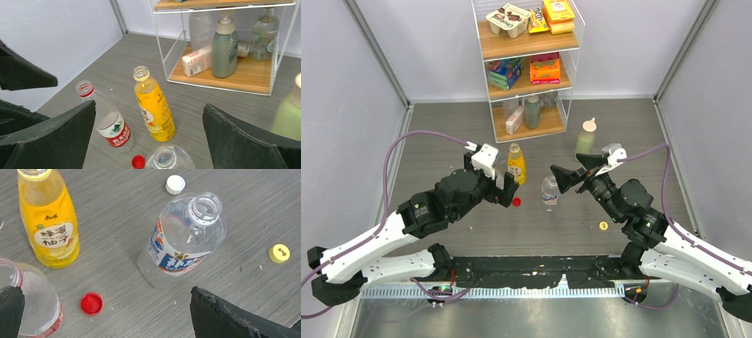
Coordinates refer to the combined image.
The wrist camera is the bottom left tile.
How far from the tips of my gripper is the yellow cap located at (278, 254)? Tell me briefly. The distance from the fingertips to the yellow cap located at (278, 254) is 414mm.
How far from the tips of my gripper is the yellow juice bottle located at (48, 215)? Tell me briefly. The distance from the fingertips to the yellow juice bottle located at (48, 215) is 167mm.
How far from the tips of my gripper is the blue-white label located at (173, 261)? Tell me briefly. The distance from the fingertips to the blue-white label located at (173, 261) is 188mm.
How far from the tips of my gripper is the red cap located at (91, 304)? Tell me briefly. The distance from the fingertips to the red cap located at (91, 304) is 271mm.
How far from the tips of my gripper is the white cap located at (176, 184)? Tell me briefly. The distance from the fingertips to the white cap located at (176, 184) is 380mm.
